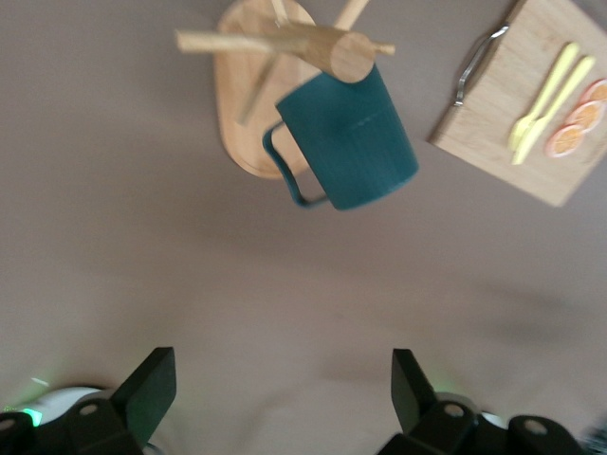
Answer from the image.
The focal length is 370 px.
The distance separating the mug from the fingertips is 6 inches.
